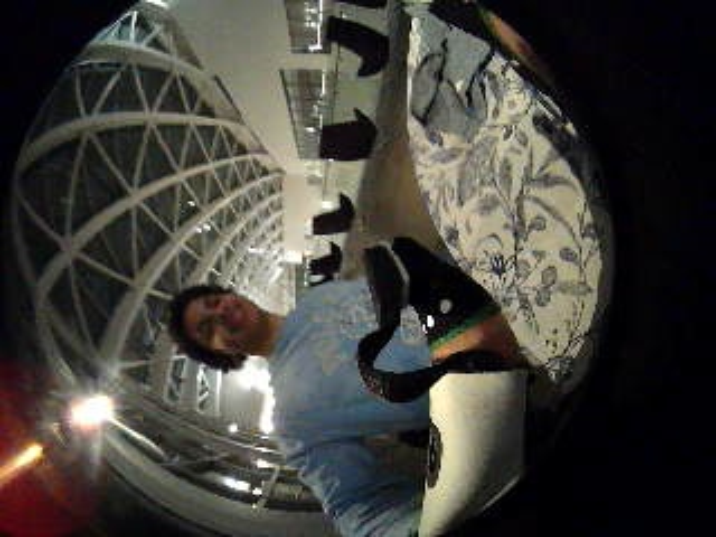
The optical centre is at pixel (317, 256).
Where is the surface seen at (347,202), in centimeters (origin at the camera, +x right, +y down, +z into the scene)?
(59.0, -106.9, 329.6)

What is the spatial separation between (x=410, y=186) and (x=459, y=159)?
217.9cm

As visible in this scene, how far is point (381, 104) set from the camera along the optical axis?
2.331 meters

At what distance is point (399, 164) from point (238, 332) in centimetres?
273.5

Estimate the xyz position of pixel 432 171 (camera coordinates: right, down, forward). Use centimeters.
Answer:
(23.2, -17.4, 28.8)

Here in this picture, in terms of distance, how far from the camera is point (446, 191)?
0.251 m

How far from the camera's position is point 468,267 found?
198 mm

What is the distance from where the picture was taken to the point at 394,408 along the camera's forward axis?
0.717 feet

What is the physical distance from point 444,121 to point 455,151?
8.0 cm

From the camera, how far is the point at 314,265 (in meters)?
4.179

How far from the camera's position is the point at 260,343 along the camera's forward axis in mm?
449

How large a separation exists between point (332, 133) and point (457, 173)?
2141 millimetres

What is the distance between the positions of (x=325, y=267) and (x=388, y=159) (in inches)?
105.11

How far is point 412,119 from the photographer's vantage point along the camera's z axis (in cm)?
30.3

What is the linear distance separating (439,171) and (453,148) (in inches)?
2.07

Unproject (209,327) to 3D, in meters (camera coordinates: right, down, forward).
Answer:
(-0.298, 0.196, 0.407)

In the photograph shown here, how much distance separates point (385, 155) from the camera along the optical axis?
2505 mm

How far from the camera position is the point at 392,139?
2.255 m
